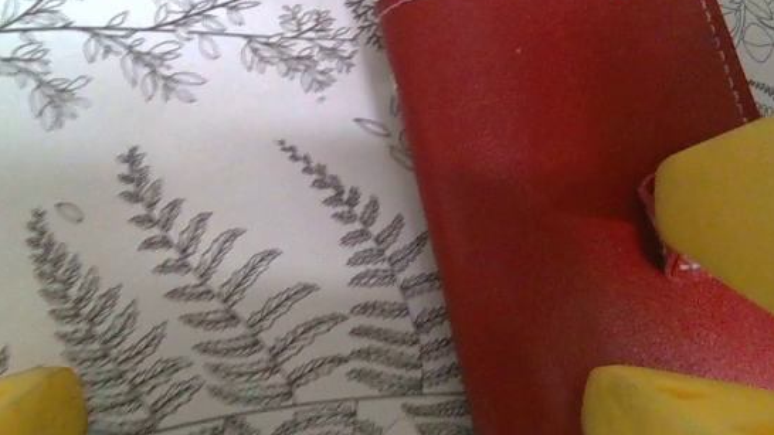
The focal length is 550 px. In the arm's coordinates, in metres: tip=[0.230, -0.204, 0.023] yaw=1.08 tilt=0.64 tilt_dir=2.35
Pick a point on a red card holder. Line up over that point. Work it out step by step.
Red card holder: pixel (556, 72)
Going straight down, the gripper lands at: (339, 376)
Error right in the picture ≈ 0.039 m
Error up in the picture ≈ 0.056 m
Picture right, in the arm's axes = (cos(yaw), sin(yaw)) = (cos(1.08), sin(1.08)) = (0.471, 0.882)
Picture up, in the arm's axes = (-sin(yaw), cos(yaw)) = (-0.882, 0.471)
Move = error right × picture right + error up × picture up = 0.039 × (0.471, 0.882) + 0.056 × (-0.882, 0.471) = (-0.031, 0.061) m
Goal = tip + move = (0.230, -0.204) + (-0.031, 0.061) = (0.199, -0.143) m
Distance to move = √((-0.031)² + 0.061²) = 0.068 m
Lined up already (within 0.02 m)? 0.068 ≥ 0.02, so no
